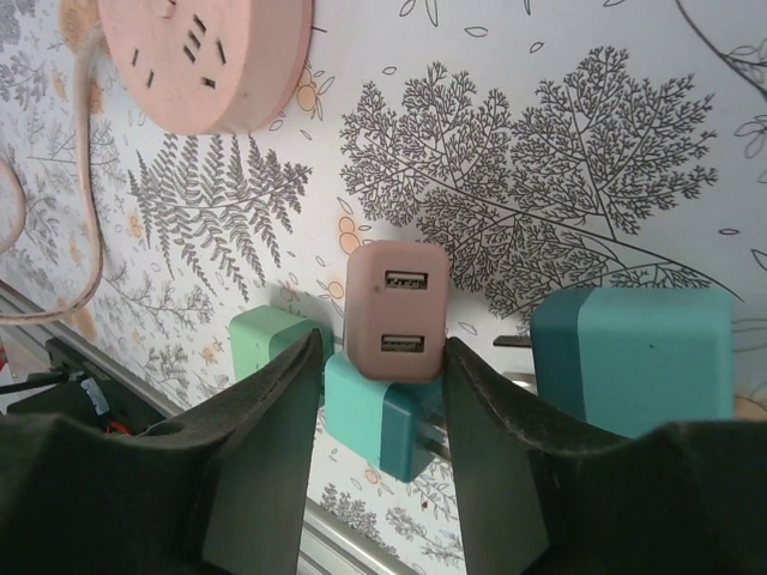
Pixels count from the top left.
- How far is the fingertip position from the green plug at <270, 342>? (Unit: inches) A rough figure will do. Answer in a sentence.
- The gap between the jaw tips and the green plug at <270, 342> is about 3 inches.
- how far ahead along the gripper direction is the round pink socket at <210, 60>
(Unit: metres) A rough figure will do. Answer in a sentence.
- Only counting the approach direction, the round pink socket at <210, 60> is forward of the fingertip plane by 0.09 metres.
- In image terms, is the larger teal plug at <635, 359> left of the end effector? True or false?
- false
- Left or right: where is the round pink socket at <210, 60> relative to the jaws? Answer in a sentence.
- Aligning the TCP with the round pink socket at <210, 60> requires a shift to the left.
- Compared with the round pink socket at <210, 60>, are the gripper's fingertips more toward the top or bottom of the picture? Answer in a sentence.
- The gripper's fingertips are nearer the bottom of the picture than the round pink socket at <210, 60>.
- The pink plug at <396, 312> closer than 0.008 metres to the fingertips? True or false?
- false
